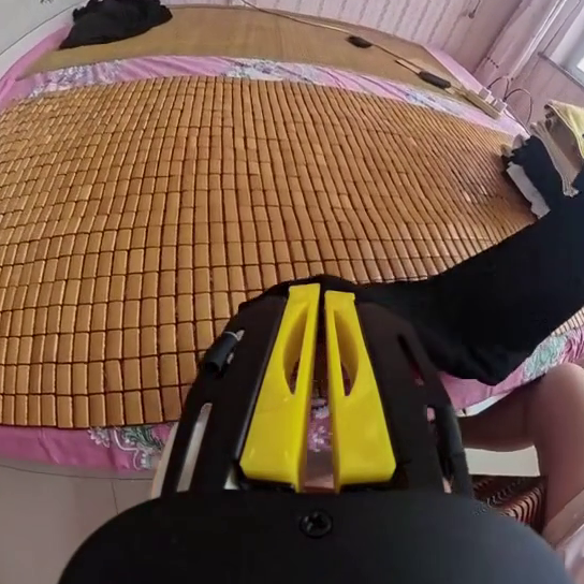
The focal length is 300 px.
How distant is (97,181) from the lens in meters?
0.549

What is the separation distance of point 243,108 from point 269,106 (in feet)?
0.268

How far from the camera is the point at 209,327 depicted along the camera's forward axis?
446mm

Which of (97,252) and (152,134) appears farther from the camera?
(152,134)

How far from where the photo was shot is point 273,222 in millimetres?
567

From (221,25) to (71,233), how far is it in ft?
4.530

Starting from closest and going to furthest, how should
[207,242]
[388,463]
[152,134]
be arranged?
[388,463]
[207,242]
[152,134]

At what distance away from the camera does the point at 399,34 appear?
166.3 cm

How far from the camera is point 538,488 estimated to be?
1.322 feet

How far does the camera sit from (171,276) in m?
0.475

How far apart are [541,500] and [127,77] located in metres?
1.591

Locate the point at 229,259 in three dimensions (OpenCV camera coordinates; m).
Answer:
(-0.107, -0.055, 0.510)

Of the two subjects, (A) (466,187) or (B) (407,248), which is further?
(A) (466,187)

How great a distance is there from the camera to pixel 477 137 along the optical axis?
988mm

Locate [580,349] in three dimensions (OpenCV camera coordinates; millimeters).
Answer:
(806, 170, 595)

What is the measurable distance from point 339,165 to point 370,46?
4.088 ft

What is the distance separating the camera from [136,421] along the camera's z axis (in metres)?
0.367

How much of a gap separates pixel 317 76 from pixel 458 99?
31.69 inches

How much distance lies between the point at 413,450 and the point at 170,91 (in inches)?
39.92

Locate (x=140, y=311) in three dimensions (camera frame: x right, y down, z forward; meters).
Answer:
(-0.237, 0.031, 0.444)

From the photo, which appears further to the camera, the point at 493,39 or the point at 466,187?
the point at 493,39

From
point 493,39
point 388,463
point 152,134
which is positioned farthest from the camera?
point 493,39

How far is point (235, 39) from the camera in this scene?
1.053 m
